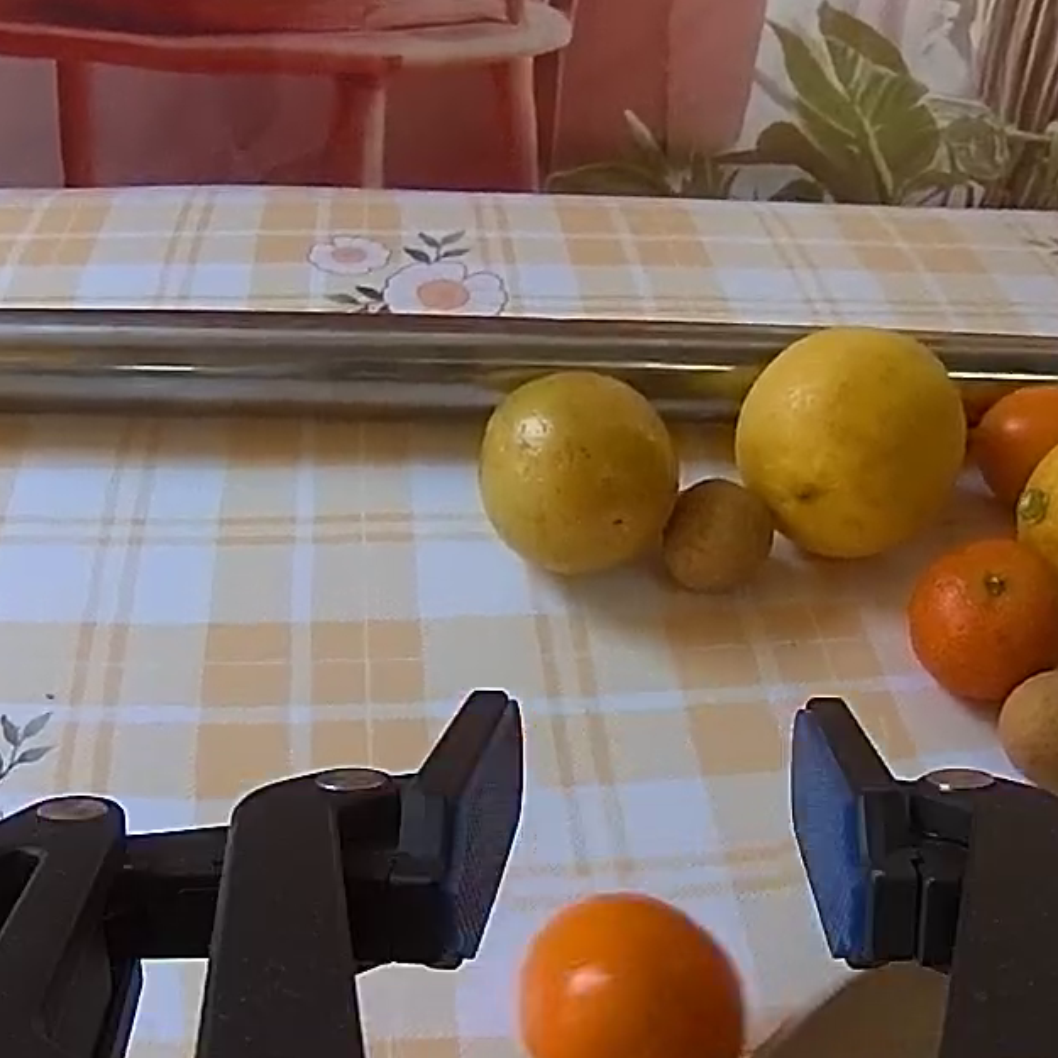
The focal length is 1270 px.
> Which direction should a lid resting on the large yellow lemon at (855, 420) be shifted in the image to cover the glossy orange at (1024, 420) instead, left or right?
Right
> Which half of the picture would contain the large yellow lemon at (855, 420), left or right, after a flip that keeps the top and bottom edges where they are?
Left
